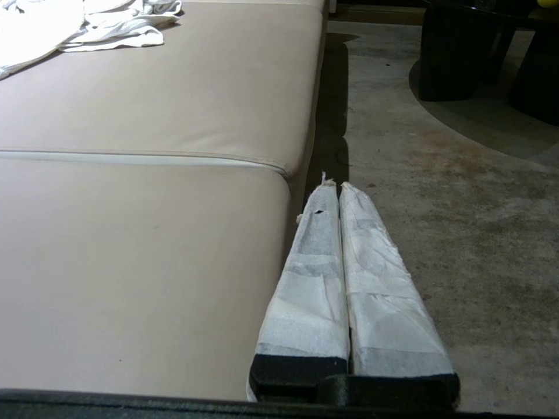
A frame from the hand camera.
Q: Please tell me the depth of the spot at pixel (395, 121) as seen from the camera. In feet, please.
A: About 4.6 feet.
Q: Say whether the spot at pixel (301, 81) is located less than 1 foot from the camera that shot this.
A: No.
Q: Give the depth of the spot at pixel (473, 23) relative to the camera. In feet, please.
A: About 4.1 feet.
